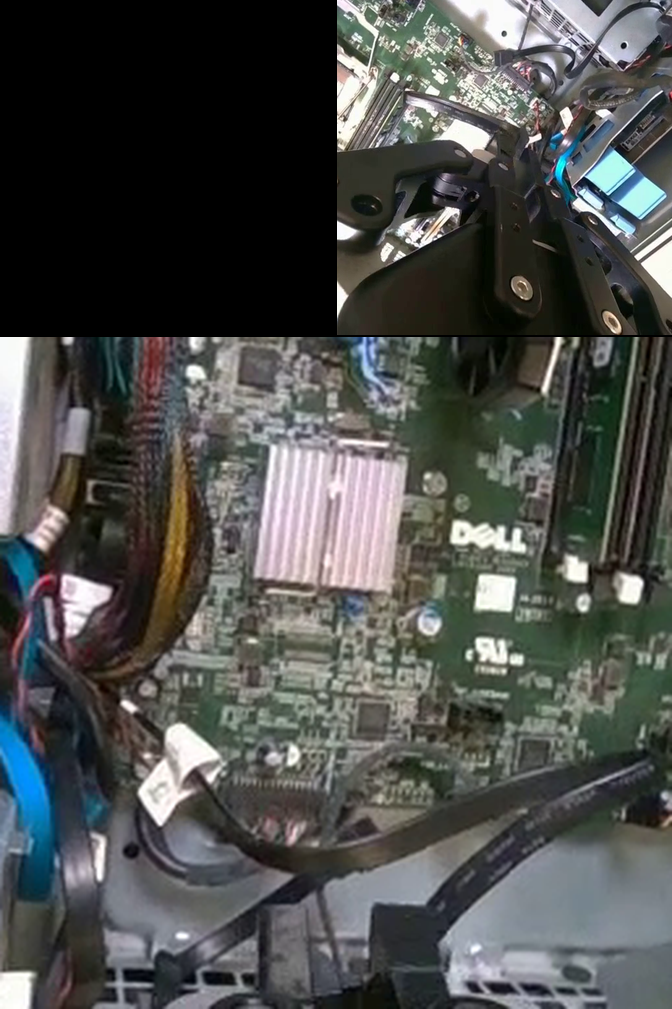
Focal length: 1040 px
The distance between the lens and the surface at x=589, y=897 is 38.4 cm.
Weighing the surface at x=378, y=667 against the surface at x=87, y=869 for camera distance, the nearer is the surface at x=87, y=869.
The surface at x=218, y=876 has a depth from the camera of 32.7 cm.
